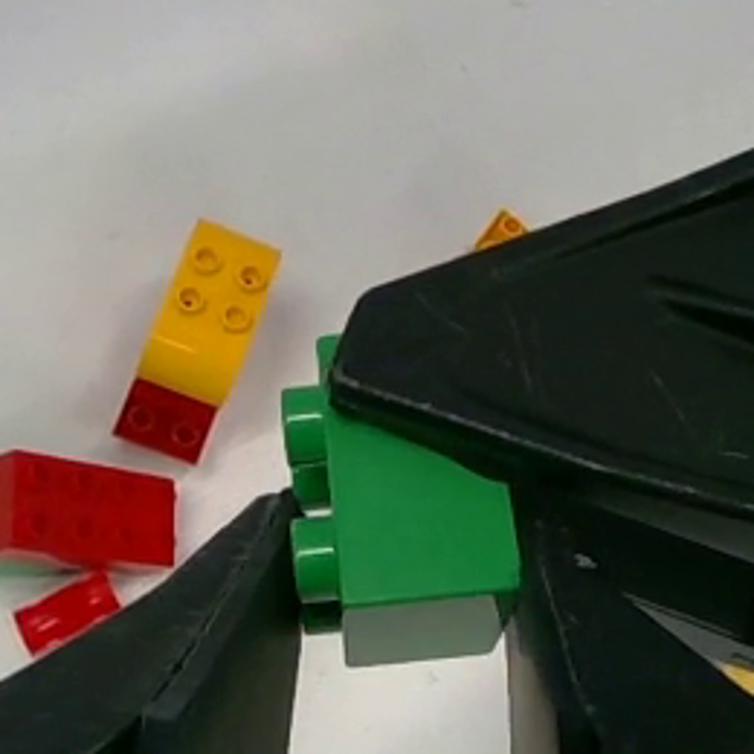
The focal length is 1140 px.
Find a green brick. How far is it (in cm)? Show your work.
Pixel: (410, 526)
Edges: (293, 529), (513, 513)
Apparent size = √((513 − 293)² + (529 − 513)²) = 221 px
Real size ≈ 2.5 cm
Distance = focal length × real size / apparent size = 1140 × 2.5 / 221 = 12.9 cm
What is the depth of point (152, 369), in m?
0.38
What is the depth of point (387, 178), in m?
0.49
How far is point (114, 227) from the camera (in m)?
0.43
